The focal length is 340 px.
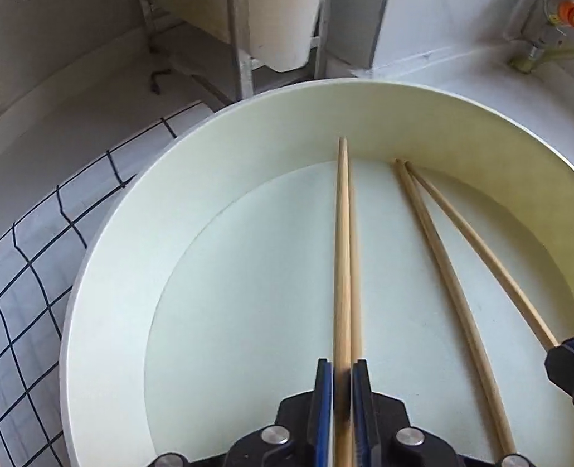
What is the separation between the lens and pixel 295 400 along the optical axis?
0.093 metres

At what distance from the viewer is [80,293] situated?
11.2 centimetres

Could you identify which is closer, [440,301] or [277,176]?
[440,301]

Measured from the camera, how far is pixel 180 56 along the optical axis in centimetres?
29.9

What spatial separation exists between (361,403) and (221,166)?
13.2cm

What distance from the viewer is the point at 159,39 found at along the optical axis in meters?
0.332

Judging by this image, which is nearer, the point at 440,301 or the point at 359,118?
the point at 440,301

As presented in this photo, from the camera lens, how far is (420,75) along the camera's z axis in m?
0.269

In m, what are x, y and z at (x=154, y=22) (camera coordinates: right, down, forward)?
(-0.163, -0.249, 0.323)

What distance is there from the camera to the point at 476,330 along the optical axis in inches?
6.02

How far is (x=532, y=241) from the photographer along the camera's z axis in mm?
184

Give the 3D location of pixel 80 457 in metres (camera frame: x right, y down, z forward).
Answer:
(-0.075, 0.070, 0.082)

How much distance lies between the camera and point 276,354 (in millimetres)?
154

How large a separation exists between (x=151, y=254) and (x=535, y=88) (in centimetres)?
46.9

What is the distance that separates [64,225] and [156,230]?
107mm

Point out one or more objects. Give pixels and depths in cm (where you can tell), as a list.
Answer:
- checked cloth (8, 311)
- big white basin (108, 266): 12.8 cm

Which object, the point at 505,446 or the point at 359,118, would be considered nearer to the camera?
the point at 505,446

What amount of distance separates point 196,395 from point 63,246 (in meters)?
0.150
